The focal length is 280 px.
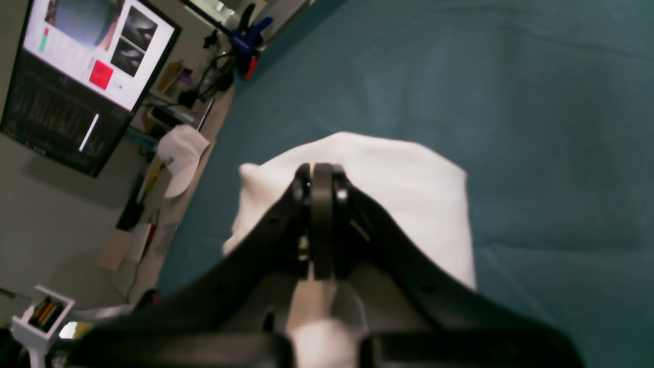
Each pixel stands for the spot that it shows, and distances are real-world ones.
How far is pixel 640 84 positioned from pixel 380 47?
0.670 feet

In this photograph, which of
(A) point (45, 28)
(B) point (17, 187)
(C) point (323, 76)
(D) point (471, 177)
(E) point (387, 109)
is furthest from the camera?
(B) point (17, 187)

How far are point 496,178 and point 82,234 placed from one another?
4.867 feet

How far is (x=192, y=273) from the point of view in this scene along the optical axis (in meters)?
0.405

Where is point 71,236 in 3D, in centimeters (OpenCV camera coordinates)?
(-103.0, 21.0, 112.0)

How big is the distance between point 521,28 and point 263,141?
1.022ft

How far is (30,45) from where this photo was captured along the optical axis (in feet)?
2.043

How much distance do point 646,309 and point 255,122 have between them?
0.441 meters

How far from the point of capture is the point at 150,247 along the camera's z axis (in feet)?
1.995

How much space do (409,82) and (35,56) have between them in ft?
2.845

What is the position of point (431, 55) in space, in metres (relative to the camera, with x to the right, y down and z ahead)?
(0.087, -0.107, 0.231)

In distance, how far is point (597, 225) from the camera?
0.400ft

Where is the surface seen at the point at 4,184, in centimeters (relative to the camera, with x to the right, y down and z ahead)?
(-116.1, 0.2, 99.1)

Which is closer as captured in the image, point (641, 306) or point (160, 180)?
point (641, 306)

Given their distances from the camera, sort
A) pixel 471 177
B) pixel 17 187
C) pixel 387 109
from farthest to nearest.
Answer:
1. pixel 17 187
2. pixel 387 109
3. pixel 471 177

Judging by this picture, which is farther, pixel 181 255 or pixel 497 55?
pixel 181 255

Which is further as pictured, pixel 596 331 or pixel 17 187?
pixel 17 187

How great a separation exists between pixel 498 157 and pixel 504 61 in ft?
0.229

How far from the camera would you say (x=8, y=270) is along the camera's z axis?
3.396 ft

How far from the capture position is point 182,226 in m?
0.509

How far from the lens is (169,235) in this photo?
0.547m

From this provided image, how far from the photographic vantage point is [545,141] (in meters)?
0.149

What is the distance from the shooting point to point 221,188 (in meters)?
0.445
